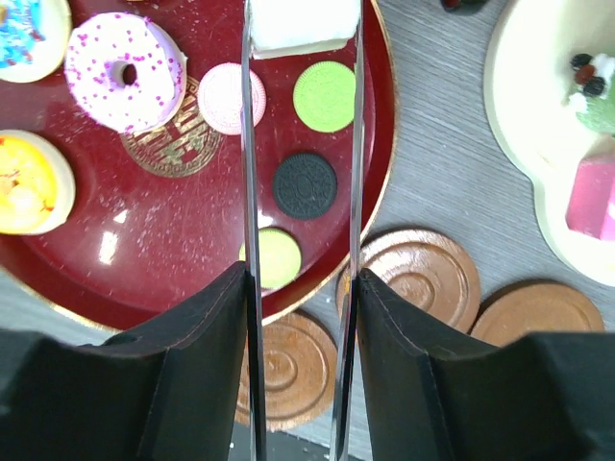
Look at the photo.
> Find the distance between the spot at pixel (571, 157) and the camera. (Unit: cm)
Estimated at 26 centimetres.
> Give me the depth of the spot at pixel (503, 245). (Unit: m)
The depth is 0.28 metres.
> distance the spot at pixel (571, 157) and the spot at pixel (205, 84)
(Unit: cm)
Around 25 centimetres.
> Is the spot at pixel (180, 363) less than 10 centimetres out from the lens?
yes
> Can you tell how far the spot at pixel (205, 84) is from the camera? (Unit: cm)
The camera is 24 centimetres from the spot at pixel (205, 84).
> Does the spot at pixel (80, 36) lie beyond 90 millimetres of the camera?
yes
